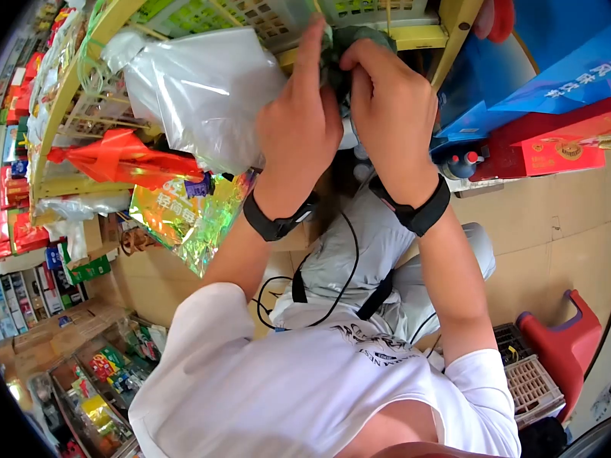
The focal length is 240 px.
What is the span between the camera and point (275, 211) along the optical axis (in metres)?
0.25

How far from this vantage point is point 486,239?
434 millimetres

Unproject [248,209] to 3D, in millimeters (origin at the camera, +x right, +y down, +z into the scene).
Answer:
(-67, -22, 270)

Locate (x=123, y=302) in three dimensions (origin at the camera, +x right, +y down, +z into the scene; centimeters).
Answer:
(-163.9, 67.4, 155.2)

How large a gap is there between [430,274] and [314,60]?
25.3 centimetres

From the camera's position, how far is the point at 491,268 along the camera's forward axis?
44.7cm

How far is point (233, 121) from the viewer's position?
228mm

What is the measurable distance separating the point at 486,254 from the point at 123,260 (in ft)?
7.98

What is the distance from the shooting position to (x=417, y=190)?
0.653 ft

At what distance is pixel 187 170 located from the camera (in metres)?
0.41

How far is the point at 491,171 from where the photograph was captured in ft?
1.44

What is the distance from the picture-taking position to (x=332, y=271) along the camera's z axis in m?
0.48

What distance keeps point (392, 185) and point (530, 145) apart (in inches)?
14.15

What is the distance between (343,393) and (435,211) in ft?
0.65

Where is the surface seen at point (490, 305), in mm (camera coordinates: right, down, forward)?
(751, 331, 705)

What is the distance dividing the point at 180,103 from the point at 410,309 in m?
0.54

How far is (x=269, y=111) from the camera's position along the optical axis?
0.623ft
